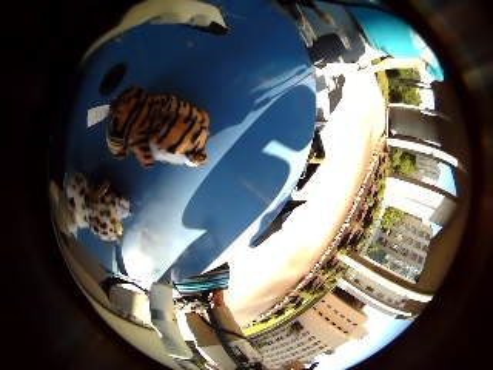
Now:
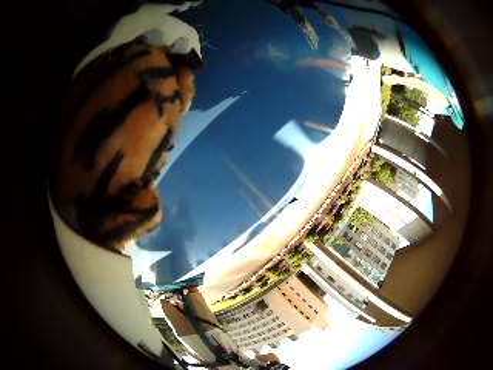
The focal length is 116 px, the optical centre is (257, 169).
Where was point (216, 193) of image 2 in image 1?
[232, 186]
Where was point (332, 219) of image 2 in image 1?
[362, 226]
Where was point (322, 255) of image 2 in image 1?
[357, 264]
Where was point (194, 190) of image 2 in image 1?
[221, 184]
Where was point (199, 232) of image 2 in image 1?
[224, 214]
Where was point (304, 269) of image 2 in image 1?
[340, 284]
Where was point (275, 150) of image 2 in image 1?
[262, 159]
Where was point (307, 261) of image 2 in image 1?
[342, 275]
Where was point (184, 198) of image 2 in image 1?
[216, 188]
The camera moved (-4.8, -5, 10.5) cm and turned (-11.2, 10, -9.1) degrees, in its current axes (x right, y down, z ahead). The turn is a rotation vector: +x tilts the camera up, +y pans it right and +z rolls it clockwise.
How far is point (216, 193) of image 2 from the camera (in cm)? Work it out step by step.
Match in image 1: (232, 186)
Lens distortion: small
Corrected for the turn = (232, 186) rotated by (11.2, -10, 9.1) degrees = (209, 158)
Disparity in y = 158 - 193 = -35 px
Pixels from centre = 158 - 169 = -11 px
Depth = (focal length × move down - pixels from centre × move ahead) / disparity = (116 × (-5) - (-11) × 10.5) / (-35) = (-580 - (-115.5)) / (-35) = -464.5 / (-35) = 13.3 cm
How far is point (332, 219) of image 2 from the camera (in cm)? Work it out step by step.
Match in image 1: (362, 226)
Lens distortion: too large to triangulate
Depth ≈ 443.6 cm
